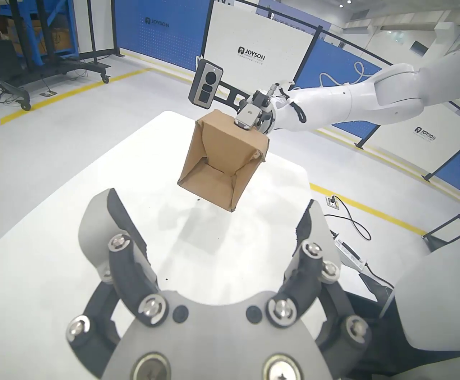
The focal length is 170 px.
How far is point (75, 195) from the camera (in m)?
0.326
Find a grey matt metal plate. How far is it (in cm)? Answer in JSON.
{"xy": [216, 344], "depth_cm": 5.1}
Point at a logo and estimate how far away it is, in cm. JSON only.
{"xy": [149, 20], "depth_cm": 232.5}
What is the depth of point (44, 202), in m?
0.298
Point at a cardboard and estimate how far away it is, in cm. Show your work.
Position in the image: (224, 156)
Edges: (190, 143), (251, 175)
Span in pixels = sqrt((251 - 190)**2 + (175 - 143)**2) = 69 px
Real span ~ 7.3 cm
Distance = focal length * real span / span in pixels = 170 * 7.3 / 69 = 18.0 cm
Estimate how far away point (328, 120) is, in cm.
36.2
